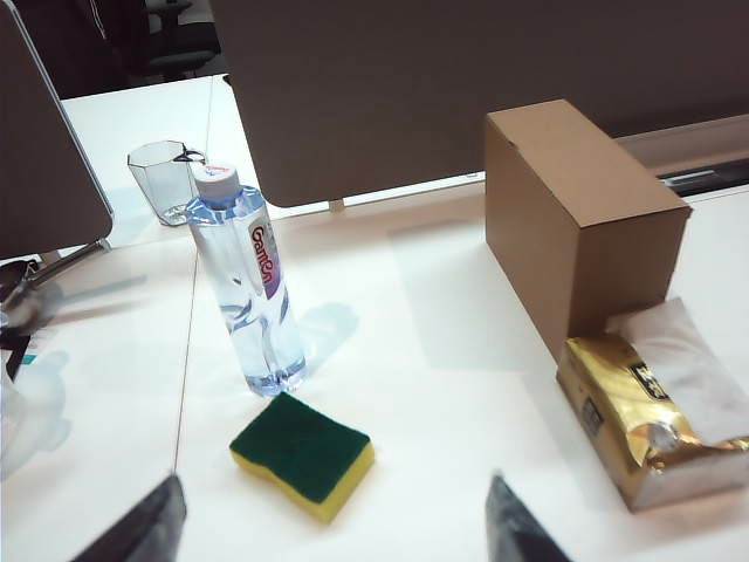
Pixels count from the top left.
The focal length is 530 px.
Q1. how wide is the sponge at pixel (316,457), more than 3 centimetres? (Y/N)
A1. Y.

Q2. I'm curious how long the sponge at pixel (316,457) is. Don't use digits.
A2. Eleven centimetres.

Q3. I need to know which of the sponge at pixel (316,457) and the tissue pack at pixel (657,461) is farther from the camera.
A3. The sponge.

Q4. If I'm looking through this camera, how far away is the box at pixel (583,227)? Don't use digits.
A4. Forty-one centimetres.

